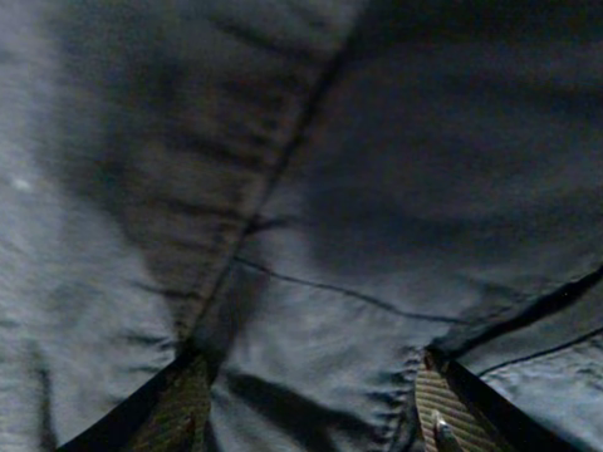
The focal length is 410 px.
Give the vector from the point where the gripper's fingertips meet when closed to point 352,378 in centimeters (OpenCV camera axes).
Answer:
(1.2, 0.6, 1.1)

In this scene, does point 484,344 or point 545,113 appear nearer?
point 545,113

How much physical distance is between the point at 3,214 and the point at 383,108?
0.255 feet

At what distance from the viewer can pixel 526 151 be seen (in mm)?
73

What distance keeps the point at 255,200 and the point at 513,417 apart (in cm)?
5.8

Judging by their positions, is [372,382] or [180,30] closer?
[180,30]

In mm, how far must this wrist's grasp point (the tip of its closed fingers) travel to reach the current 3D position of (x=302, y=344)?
7

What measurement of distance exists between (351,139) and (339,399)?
73 mm

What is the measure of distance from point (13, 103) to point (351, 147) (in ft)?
0.195

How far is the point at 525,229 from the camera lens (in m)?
0.081

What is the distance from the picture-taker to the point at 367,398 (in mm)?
110

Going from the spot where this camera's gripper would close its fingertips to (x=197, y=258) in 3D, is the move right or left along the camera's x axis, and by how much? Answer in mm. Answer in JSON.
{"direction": "left", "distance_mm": 24}

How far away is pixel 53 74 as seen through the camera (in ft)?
0.224

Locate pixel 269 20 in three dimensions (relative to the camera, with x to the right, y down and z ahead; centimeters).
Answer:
(-0.5, -3.2, 6.3)

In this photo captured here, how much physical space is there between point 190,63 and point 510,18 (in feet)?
0.167

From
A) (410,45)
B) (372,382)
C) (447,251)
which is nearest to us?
(410,45)

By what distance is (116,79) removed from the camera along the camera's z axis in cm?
6.9

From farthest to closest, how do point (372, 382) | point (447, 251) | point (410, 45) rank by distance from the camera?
point (372, 382) > point (447, 251) > point (410, 45)

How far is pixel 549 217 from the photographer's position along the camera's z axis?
80 millimetres

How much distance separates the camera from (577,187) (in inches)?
3.01

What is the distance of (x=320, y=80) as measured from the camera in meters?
0.067

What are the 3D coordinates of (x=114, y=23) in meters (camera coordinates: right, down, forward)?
(-0.029, -0.032, 0.064)

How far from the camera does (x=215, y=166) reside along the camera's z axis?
78mm

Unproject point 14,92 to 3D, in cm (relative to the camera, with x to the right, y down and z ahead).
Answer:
(-4.9, -2.3, 7.0)

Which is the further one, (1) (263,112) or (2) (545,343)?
(2) (545,343)

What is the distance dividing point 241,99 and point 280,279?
40 millimetres
